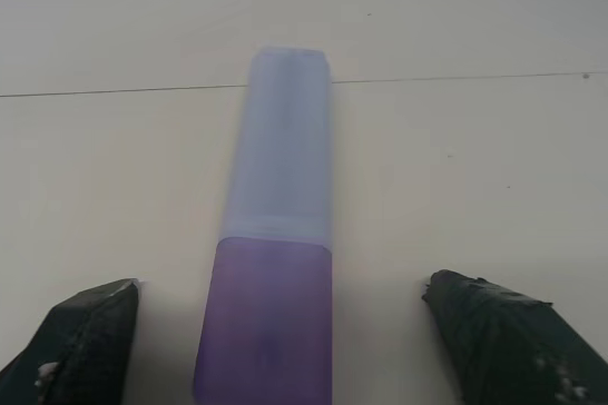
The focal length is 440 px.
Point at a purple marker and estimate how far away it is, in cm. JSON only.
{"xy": [263, 369], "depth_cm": 8.0}
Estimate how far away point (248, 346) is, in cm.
8.2
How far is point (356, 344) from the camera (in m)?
0.098
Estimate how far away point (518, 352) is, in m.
0.068
